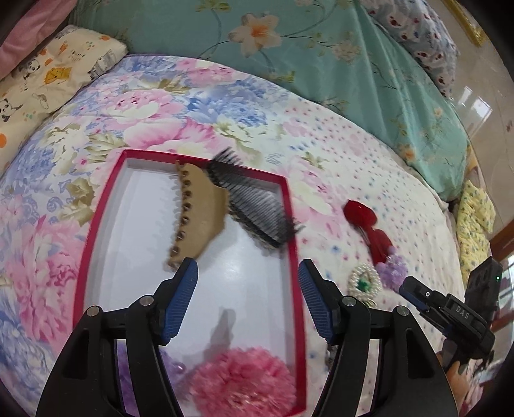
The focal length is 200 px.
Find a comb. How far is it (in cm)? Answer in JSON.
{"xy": [256, 207], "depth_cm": 23.2}
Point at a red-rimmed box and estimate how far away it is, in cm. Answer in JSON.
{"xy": [247, 302], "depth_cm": 18.7}
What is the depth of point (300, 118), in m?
0.384
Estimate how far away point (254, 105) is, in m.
0.358
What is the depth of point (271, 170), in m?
0.294
